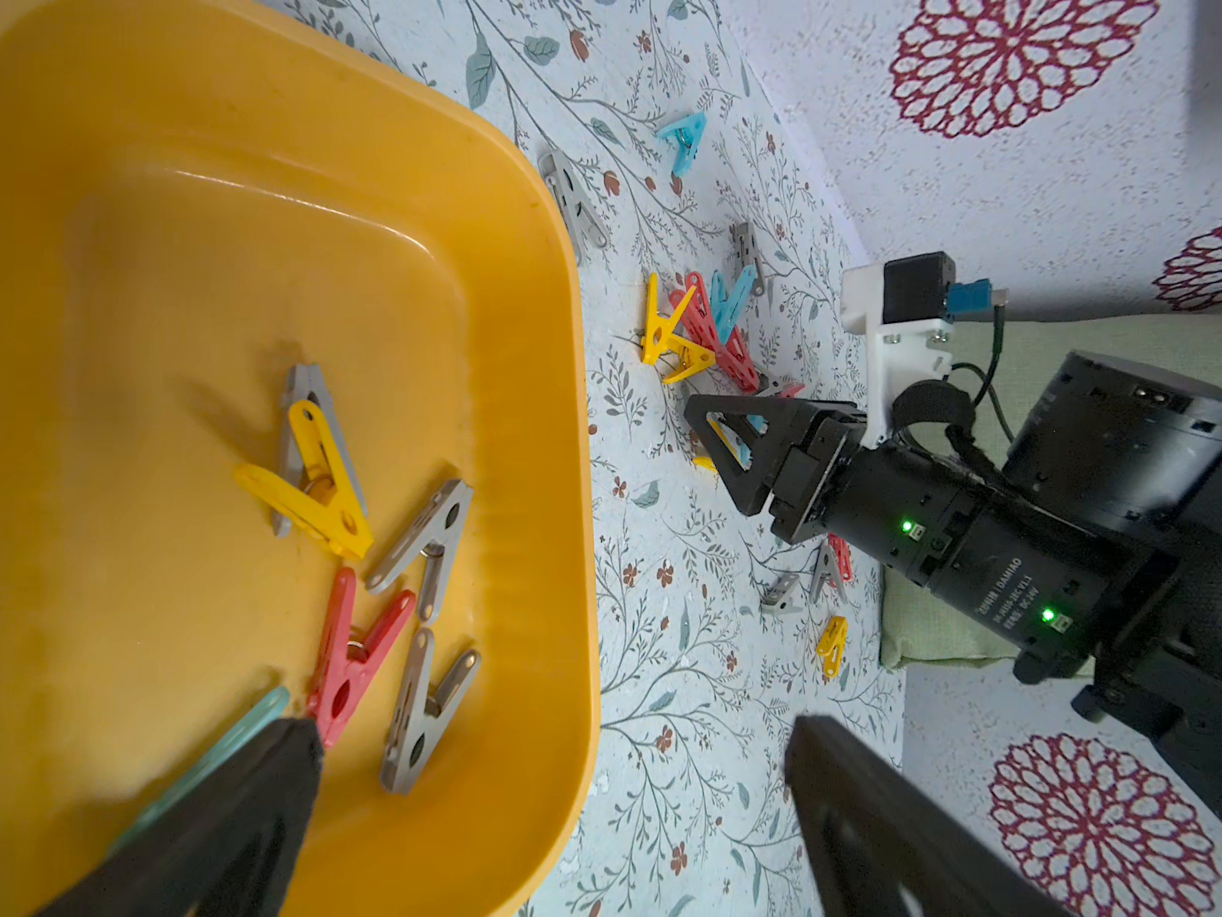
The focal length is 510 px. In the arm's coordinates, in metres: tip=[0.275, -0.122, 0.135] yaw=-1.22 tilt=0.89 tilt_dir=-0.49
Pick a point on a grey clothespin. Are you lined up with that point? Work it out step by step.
Grey clothespin: at (431, 539)
Where the gripper would land if lowered vertically: (342, 630)
Gap right in the picture: about 0.035 m
Gap up in the picture: about 0.028 m
Picture right, in the arm's axes = (cos(yaw), sin(yaw)) = (cos(-1.22), sin(-1.22)) = (0.344, -0.939)
Picture up, in the arm's axes = (-sin(yaw), cos(yaw)) = (0.939, 0.344)
Move = gap right * picture right + gap up * picture up = 0.035 * (0.344, -0.939) + 0.028 * (0.939, 0.344) = (0.038, -0.023) m
Target = tip + move = (0.275, -0.122) + (0.038, -0.023) = (0.313, -0.145) m
Length of the move = sqrt(0.038^2 + (-0.023)^2) = 0.044 m
Lined up (within 0.02 m)? 0.044 >= 0.02, so no
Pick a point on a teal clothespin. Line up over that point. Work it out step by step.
Teal clothespin: at (686, 131)
Where the gripper would land if lowered vertically: (342, 630)
Gap right in the picture: about 0.238 m
Gap up in the picture: about 0.292 m
Picture right, in the arm's axes = (cos(yaw), sin(yaw)) = (cos(-1.22), sin(-1.22)) = (0.344, -0.939)
Picture up, in the arm's axes = (-sin(yaw), cos(yaw)) = (0.939, 0.344)
Move = gap right * picture right + gap up * picture up = 0.238 * (0.344, -0.939) + 0.292 * (0.939, 0.344) = (0.356, -0.123) m
Target = tip + move = (0.275, -0.122) + (0.356, -0.123) = (0.631, -0.245) m
Length of the move = sqrt(0.356^2 + (-0.123)^2) = 0.377 m
Lined up before the move (within 0.02 m)? 0.377 >= 0.02, so no
